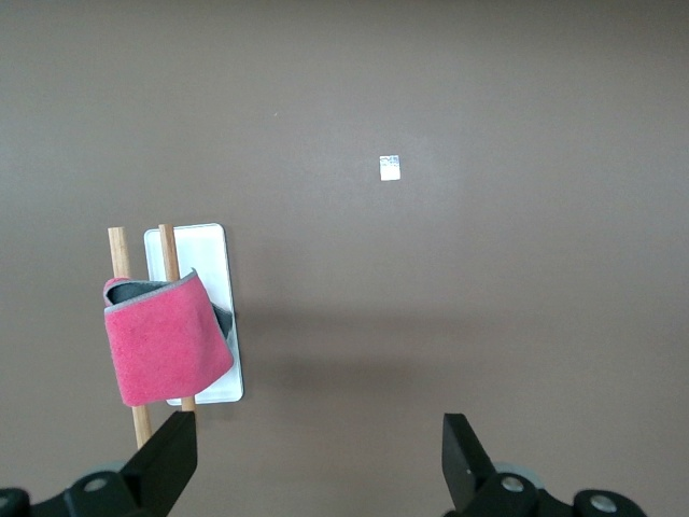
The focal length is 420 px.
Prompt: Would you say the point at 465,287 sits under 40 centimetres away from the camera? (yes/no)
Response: no

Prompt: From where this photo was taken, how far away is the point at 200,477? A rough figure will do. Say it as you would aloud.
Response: fifty-seven centimetres

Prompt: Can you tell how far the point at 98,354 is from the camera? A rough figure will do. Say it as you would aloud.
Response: fifty-seven centimetres

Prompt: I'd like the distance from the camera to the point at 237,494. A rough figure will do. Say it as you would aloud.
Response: fifty-seven centimetres

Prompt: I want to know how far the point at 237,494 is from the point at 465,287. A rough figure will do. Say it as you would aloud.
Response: forty-two centimetres

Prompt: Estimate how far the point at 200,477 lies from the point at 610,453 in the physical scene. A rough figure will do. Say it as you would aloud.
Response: fifty-five centimetres

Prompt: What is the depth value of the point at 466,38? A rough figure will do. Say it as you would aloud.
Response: fifty-one centimetres

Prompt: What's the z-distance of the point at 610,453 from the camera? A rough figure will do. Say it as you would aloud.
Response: fifty-five centimetres

